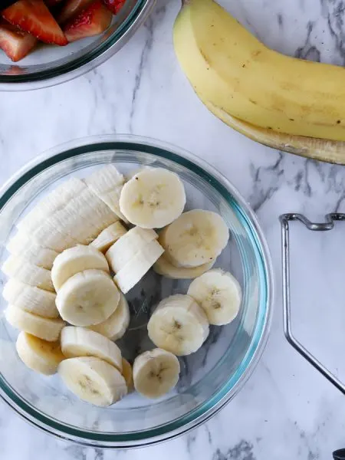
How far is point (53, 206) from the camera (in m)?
0.336
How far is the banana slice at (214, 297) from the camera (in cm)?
34.6
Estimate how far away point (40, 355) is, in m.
0.338
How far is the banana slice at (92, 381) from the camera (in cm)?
33.5
